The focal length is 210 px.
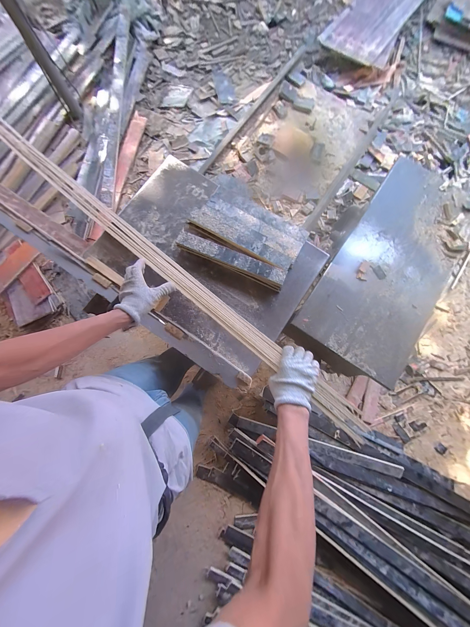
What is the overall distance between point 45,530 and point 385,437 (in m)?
1.721

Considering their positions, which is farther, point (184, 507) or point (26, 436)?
point (184, 507)

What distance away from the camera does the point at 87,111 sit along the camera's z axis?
1.659m

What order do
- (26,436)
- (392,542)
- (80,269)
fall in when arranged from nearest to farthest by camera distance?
(26,436), (80,269), (392,542)

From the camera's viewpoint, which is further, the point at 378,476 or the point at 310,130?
the point at 378,476

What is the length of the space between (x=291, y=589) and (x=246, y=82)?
9.169ft

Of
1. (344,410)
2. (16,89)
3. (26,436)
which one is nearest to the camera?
(26,436)

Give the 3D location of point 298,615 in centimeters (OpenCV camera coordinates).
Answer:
(6.5, 31.3, 21.9)

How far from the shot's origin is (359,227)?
76.9 centimetres

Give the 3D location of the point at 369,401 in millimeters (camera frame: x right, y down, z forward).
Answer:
(873, 571, 1366)

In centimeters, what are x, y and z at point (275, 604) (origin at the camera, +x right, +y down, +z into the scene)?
(4.0, 29.1, 21.1)

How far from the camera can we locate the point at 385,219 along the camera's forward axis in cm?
78.9

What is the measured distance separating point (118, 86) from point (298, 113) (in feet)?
5.468

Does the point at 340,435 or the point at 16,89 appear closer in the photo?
the point at 340,435

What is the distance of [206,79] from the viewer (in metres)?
1.856

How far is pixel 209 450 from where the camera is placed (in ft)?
4.519

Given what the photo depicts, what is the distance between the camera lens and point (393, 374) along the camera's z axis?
690mm

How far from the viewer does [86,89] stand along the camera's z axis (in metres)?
1.632

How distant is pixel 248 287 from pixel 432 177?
82.3 cm

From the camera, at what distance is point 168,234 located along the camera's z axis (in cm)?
78.1

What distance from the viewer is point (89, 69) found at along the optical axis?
5.423ft

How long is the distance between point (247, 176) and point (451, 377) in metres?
1.787

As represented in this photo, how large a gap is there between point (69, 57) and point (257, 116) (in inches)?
67.60
